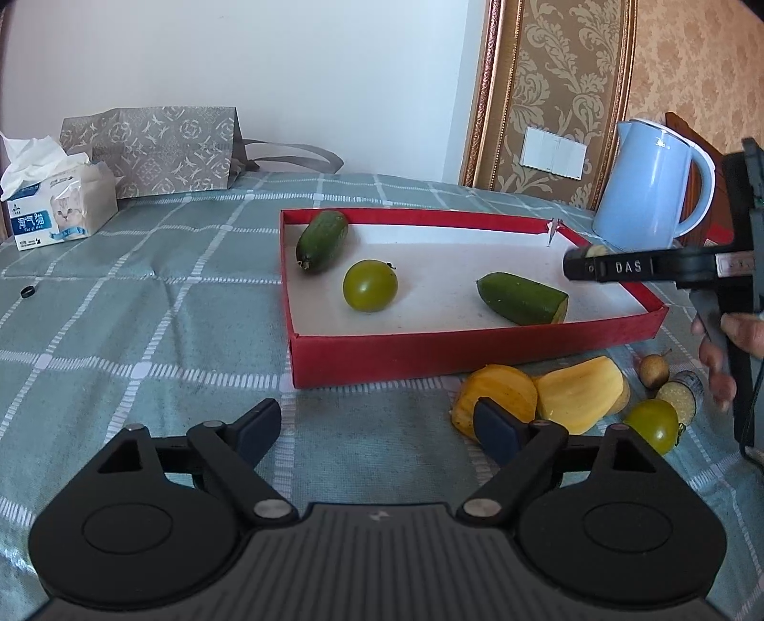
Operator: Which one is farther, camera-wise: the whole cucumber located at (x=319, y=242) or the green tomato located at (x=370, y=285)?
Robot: The whole cucumber
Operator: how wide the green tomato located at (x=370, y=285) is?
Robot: 3.5 centimetres
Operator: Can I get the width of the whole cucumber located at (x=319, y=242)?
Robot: 3.2 centimetres
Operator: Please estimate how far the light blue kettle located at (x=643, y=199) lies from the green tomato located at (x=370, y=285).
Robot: 51.9 centimetres
